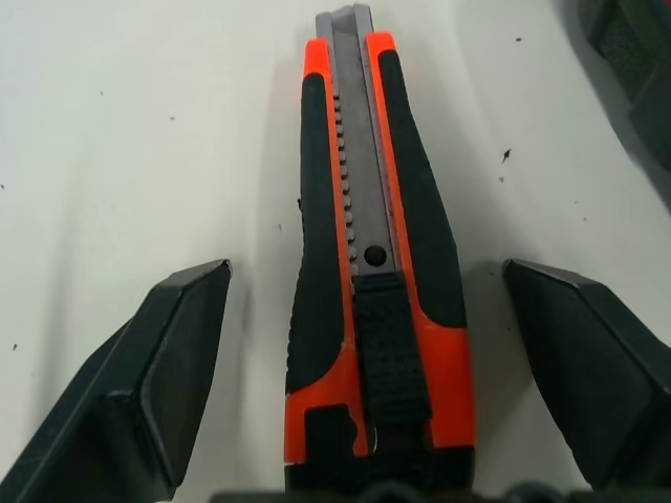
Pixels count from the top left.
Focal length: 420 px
Q1. If I'm looking through this camera, how far away is pixel (324, 173)?
A1. about 9.5 cm

Q2. Find a utility knife. Give the pixel, then the depth in cm.
A2. (373, 252), 8.9 cm

